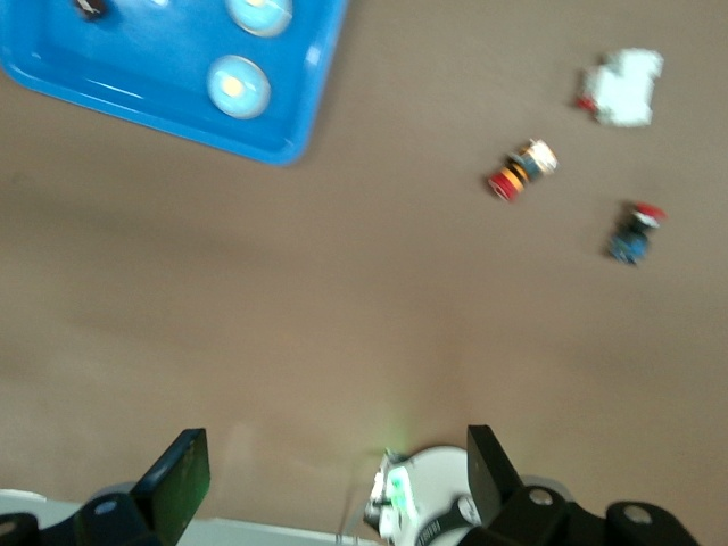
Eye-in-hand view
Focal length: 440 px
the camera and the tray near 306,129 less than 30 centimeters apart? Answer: nope
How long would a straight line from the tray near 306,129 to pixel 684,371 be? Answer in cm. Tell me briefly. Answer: The distance from the tray near 306,129 to pixel 684,371 is 69.6 centimeters.
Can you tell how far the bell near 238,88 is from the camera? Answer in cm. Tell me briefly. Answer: Seen from the camera, the bell near 238,88 lies at a depth of 47.1 centimeters.
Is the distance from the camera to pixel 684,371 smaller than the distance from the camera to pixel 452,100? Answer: nope
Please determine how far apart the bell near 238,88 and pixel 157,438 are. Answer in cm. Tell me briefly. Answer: Taking depth into account, the bell near 238,88 and pixel 157,438 are 54.1 centimeters apart.
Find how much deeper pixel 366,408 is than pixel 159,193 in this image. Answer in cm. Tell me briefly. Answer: The front-to-back separation from pixel 159,193 back to pixel 366,408 is 13.9 centimeters.
